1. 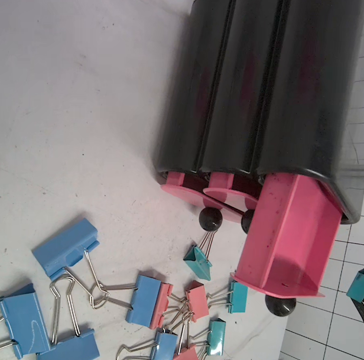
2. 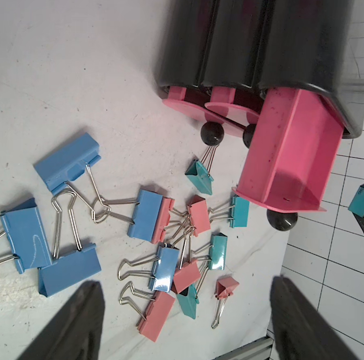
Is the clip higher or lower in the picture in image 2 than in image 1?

Higher

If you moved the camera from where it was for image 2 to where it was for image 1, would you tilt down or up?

Up

